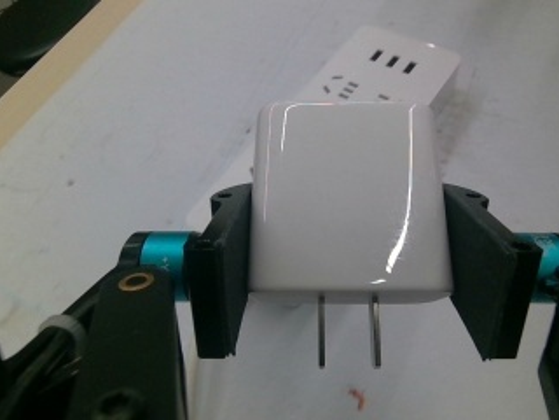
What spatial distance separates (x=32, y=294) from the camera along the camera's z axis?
0.268m

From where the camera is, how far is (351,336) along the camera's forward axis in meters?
0.209

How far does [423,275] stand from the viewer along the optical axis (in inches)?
3.33

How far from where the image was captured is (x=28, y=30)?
0.917 meters

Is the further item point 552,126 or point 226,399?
point 552,126

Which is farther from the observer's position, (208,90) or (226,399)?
(208,90)

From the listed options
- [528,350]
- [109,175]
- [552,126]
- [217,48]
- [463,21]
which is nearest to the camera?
[528,350]

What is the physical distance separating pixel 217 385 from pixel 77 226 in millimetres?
164

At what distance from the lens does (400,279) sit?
0.085 m

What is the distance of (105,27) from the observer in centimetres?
44.4

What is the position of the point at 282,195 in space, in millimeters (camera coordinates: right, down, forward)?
(1, -4, 94)

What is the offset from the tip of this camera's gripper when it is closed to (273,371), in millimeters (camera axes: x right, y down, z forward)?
(-23, 82, 96)

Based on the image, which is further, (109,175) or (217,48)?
(217,48)

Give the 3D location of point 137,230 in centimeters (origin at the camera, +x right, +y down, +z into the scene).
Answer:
(-10.1, 1.4, 27.9)

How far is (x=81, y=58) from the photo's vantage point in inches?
16.51

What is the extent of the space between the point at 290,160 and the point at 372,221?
2.6 cm

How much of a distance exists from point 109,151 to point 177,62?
120 millimetres

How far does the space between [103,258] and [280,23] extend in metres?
0.284

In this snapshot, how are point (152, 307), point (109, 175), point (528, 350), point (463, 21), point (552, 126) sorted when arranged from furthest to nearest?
point (463, 21), point (109, 175), point (552, 126), point (528, 350), point (152, 307)

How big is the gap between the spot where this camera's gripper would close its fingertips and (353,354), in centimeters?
11.9

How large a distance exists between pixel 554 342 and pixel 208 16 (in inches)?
17.55

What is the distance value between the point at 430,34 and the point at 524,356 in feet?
0.934

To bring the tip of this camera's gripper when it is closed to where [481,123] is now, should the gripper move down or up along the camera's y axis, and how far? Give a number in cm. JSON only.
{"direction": "up", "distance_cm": 7.1}

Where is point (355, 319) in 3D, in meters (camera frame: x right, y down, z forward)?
(0.044, 0.062, 0.214)

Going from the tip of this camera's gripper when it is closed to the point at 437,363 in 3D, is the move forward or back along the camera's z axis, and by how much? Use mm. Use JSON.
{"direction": "forward", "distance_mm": 82}

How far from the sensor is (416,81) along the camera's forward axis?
0.266 meters

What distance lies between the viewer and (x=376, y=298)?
0.290ft
